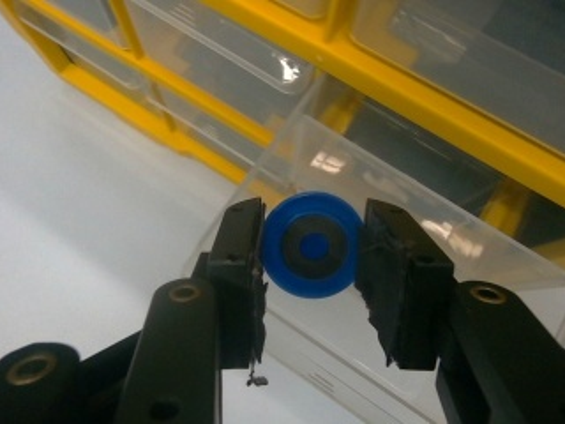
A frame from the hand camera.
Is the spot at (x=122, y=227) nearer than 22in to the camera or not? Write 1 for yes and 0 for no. 1
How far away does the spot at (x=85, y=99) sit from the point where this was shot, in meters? Roughly 0.364m.
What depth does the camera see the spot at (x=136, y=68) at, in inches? 9.6in from the camera.
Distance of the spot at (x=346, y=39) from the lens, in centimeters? About 13.5cm.
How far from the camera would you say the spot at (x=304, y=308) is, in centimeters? Estimated at 32.0cm.
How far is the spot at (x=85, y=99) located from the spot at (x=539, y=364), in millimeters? Close to 404mm.
